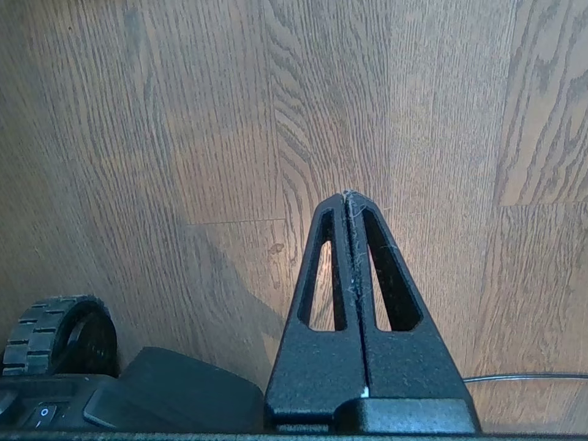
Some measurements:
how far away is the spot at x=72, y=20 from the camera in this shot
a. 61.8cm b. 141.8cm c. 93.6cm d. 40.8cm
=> d
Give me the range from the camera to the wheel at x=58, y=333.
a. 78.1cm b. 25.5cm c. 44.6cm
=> c
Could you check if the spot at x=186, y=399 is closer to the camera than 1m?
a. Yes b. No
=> a
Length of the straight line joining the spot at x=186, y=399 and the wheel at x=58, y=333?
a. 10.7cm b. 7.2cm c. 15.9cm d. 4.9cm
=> c
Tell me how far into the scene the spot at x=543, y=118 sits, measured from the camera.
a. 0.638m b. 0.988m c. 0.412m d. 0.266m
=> c
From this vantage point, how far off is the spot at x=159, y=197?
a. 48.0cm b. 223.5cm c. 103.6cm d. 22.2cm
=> a
